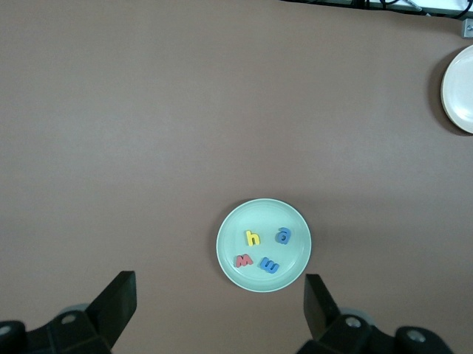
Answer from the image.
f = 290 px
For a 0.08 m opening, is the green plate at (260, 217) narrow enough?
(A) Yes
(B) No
B
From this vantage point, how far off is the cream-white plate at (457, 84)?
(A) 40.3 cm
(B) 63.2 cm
B
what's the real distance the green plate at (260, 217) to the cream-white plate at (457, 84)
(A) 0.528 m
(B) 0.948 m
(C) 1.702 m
A
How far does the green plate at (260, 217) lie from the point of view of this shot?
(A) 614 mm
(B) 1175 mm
A
